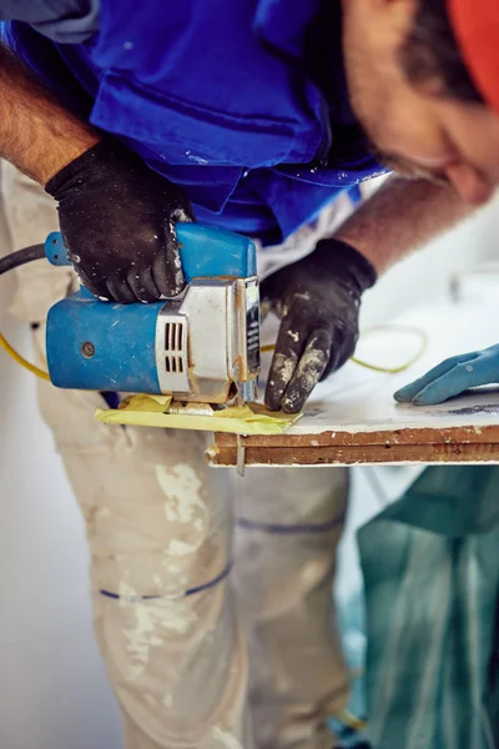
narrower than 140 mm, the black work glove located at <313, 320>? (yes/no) Yes
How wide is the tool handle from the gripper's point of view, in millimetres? 54 mm
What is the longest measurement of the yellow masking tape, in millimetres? 192 mm
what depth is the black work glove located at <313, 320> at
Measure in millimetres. 1238 mm
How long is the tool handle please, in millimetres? 196 mm
